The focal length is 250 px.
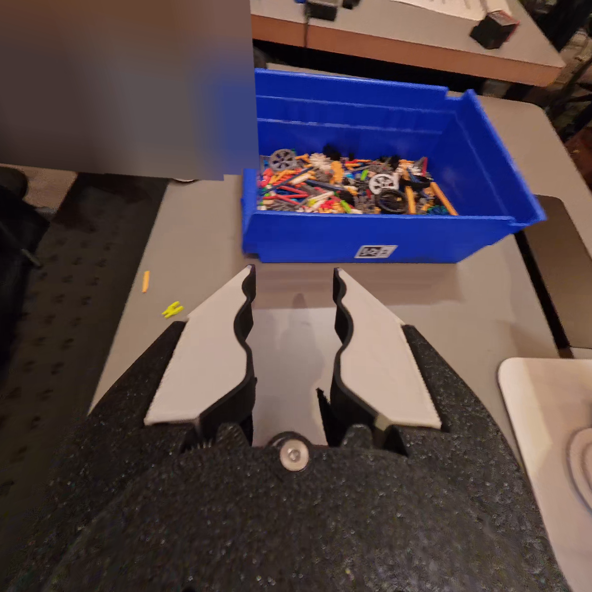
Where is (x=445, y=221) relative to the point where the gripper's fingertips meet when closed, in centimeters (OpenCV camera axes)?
(13.9, -5.4, 7.9)

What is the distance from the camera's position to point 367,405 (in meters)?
0.065

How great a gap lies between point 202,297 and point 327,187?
8.92 inches

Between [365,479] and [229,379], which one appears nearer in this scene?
[365,479]

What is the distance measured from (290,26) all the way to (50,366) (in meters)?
0.617

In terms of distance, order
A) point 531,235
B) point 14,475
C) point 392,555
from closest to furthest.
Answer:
point 392,555 < point 14,475 < point 531,235

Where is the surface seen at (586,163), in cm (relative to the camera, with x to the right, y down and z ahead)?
(175.1, -80.1, 149.8)

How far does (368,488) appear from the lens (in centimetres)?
4.7

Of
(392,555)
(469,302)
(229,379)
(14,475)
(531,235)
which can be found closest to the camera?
(392,555)

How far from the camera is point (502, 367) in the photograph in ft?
0.910

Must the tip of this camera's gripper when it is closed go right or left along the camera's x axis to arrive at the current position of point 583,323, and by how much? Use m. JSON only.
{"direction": "right", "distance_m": 0.366}

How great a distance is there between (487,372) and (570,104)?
3231mm

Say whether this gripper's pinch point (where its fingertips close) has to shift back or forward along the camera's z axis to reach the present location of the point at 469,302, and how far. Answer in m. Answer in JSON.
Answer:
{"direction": "forward", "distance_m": 0.160}

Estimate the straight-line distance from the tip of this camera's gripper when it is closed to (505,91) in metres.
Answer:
0.809

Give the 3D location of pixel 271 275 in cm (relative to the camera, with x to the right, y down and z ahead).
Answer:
(-2.9, -2.4, 30.0)

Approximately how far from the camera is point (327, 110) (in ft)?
1.072

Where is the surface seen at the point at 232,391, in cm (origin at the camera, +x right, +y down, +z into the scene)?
(-1.7, 2.6, 6.8)

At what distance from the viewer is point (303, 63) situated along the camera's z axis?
50.0 centimetres

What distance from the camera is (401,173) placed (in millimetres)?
372

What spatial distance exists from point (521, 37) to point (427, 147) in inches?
16.76

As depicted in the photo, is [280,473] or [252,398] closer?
[280,473]

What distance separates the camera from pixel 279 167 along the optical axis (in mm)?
364

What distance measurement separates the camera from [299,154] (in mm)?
376

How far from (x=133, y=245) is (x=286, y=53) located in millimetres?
495

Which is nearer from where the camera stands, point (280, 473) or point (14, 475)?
point (280, 473)

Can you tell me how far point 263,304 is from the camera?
0.284 m

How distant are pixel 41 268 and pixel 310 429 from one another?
0.313 m
